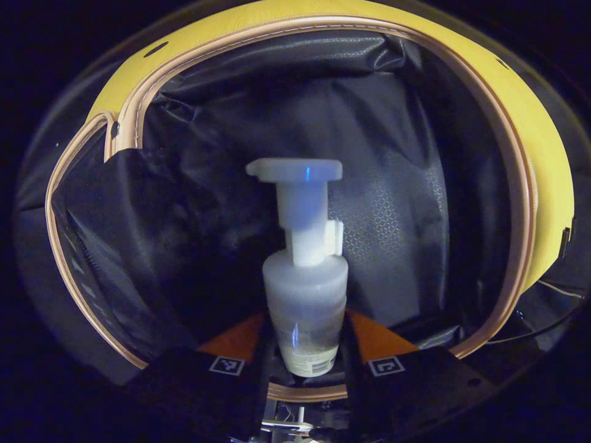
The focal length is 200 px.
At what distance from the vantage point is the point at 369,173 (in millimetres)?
126

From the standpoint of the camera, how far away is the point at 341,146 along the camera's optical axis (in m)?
0.124

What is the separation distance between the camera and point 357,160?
4.93 inches

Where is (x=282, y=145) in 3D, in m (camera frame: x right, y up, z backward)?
(-0.009, 0.058, -0.124)

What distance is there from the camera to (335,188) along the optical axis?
129 mm

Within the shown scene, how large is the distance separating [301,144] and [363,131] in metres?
0.047

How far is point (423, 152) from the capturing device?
0.122m

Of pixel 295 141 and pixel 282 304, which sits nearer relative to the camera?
pixel 282 304

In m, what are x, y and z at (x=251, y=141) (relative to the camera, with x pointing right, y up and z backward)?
(-0.031, 0.063, -0.124)

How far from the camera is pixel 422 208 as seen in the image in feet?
0.420

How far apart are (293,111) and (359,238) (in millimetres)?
115

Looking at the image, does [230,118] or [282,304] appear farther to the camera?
[230,118]

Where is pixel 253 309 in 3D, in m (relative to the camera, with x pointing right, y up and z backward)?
(-0.034, -0.077, -0.138)

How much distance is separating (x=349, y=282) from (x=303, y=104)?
0.155 metres

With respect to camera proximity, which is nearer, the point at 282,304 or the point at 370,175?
the point at 282,304

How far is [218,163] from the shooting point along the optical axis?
0.127m

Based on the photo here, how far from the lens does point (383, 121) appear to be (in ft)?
0.394

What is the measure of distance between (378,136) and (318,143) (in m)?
0.046

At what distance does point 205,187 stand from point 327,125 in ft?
0.324

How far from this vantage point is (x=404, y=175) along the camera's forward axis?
125 mm

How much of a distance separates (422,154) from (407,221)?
63 mm
